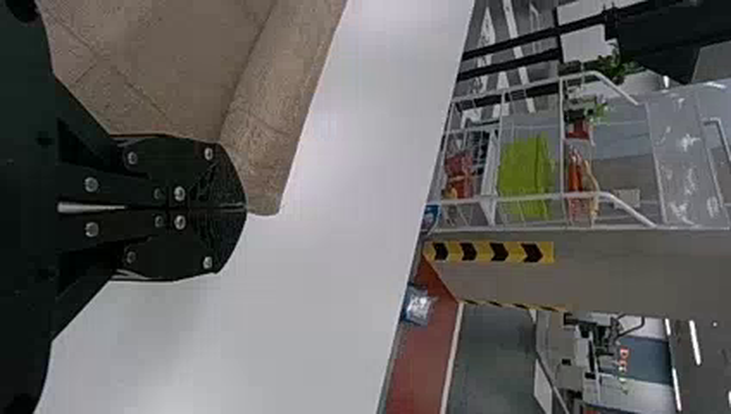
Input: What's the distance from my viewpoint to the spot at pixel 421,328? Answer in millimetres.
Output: Estimated at 2460 mm.
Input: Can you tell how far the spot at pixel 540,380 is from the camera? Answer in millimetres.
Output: Maybe 6340 mm.
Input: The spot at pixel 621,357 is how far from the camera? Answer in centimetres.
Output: Roughly 1059.5 cm.
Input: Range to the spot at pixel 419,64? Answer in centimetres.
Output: 66.9 cm from the camera.
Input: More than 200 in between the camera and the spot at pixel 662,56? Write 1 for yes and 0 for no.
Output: 0
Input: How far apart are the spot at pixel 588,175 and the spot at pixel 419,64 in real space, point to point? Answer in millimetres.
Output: 1136 mm or so.
